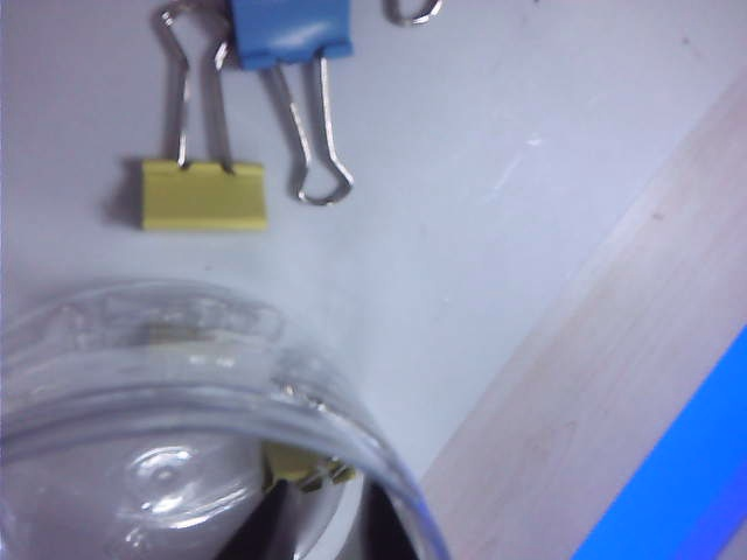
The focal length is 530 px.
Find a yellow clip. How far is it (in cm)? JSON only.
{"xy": [195, 197], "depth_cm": 11.6}
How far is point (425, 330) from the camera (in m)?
0.15
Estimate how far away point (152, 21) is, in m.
0.11
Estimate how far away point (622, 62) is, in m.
0.15
